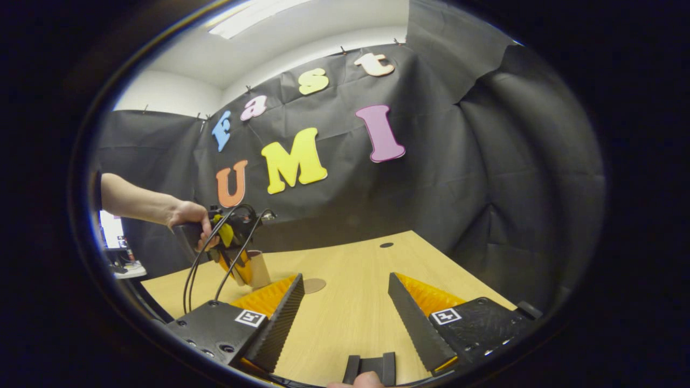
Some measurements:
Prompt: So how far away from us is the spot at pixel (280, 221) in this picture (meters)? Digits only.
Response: 0.841

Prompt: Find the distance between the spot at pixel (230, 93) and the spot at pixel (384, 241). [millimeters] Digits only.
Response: 2116

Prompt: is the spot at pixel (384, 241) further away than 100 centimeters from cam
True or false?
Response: False

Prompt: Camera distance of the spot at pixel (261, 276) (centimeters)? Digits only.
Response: 36.4

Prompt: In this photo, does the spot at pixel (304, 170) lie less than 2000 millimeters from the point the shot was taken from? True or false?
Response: True

